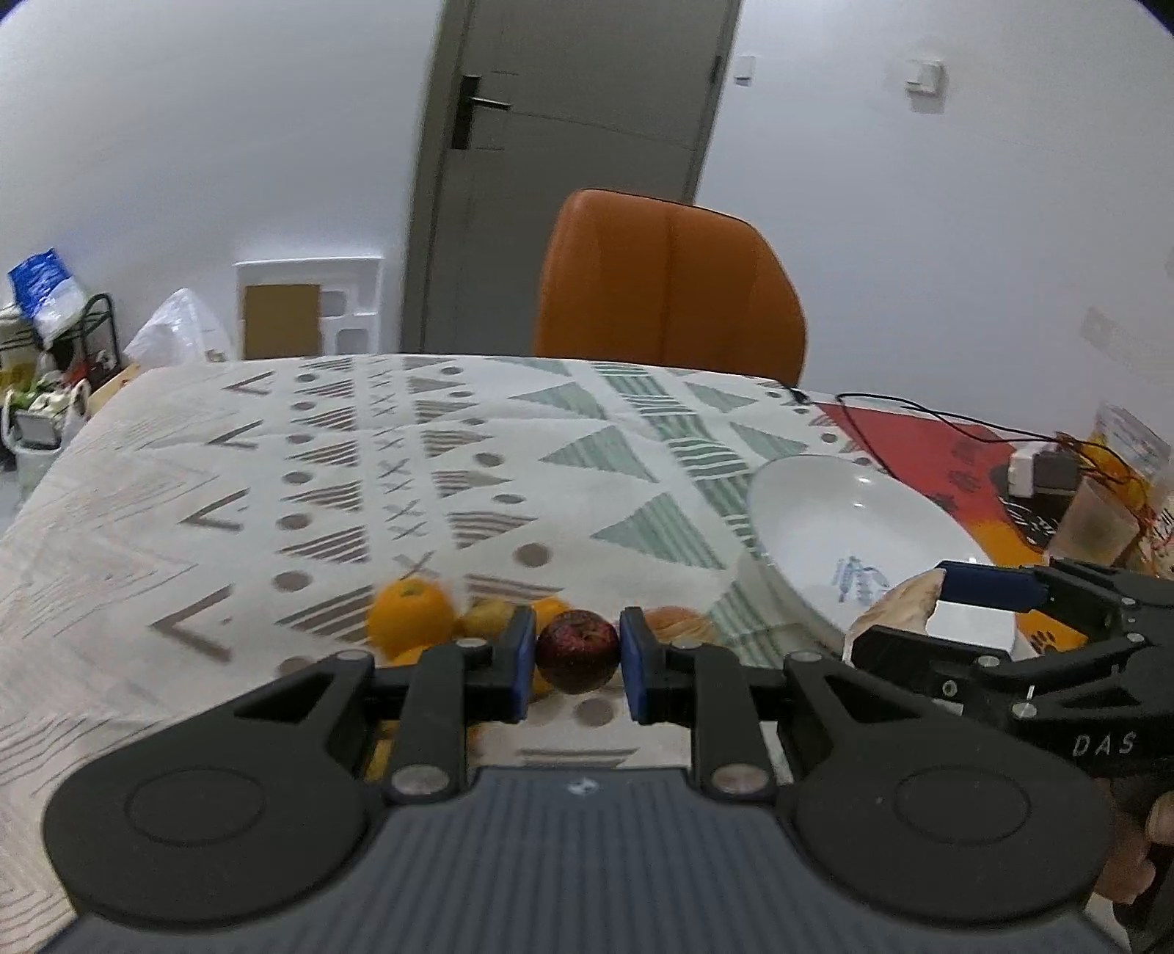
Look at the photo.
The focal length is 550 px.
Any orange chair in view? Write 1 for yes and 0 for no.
1

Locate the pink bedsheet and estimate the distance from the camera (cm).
not in view

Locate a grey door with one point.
[572, 147]

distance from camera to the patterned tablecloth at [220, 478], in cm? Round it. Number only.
29

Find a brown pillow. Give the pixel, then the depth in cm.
not in the image

